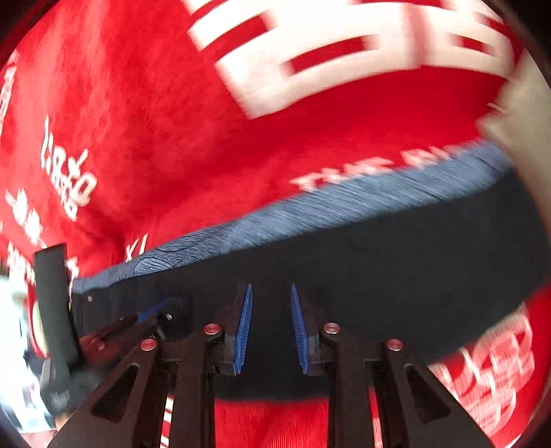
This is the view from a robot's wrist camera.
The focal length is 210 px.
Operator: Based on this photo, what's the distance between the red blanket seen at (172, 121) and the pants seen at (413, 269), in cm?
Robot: Close to 24.9 centimetres.
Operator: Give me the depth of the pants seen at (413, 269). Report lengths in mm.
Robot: 121 millimetres, roughly.
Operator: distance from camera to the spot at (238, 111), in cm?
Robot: Its depth is about 18.3 centimetres.
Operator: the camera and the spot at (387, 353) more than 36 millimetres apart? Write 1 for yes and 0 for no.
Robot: 1
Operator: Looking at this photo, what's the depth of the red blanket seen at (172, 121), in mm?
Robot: About 177 millimetres.
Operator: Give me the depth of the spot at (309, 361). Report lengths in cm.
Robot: 6.8 centimetres, roughly.
